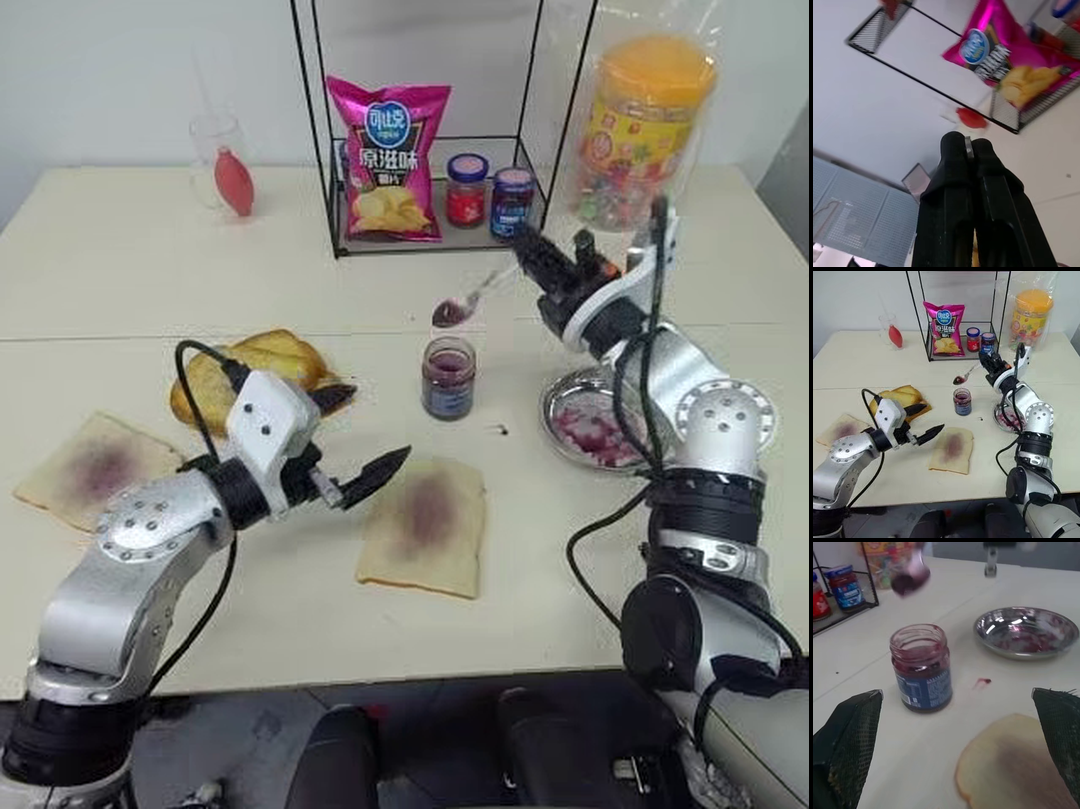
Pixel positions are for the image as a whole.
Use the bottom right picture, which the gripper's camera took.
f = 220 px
**In this image, which is closer: point [970, 659] or the jar at [921, 676]?**
the jar at [921, 676]

**In this image, which is closer: point [982, 742] or point [1070, 788]?**
point [1070, 788]

**In this image, which is closer: point [842, 592] or point [964, 680]?**
point [964, 680]

**Does point [856, 740] lie beyond 31 mm of the camera? (Y/N)**
Y

**Length of the straight line joining point [842, 592] and the jar at [921, 676]? No need to be exact.**
332 mm

